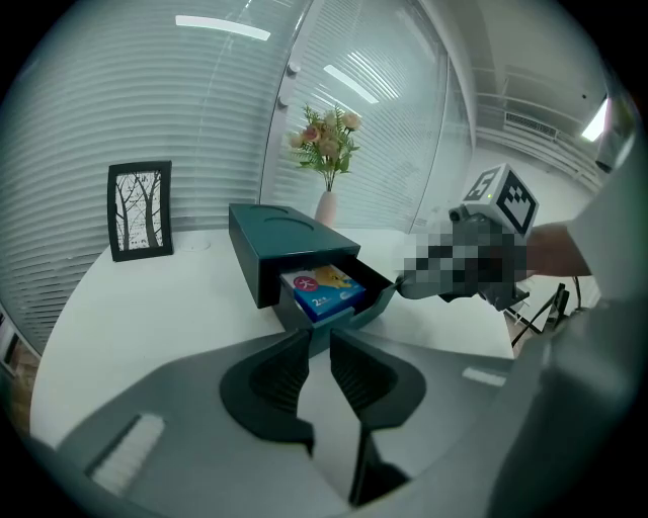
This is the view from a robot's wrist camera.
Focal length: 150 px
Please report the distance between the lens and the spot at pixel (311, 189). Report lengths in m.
0.469m
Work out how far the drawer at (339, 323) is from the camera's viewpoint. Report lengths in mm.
123mm
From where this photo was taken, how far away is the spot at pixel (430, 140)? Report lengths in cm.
72.5cm
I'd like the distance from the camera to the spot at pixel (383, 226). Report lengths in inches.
31.7in
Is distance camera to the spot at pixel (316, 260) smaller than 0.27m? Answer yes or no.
yes
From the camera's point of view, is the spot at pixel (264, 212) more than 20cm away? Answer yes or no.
yes
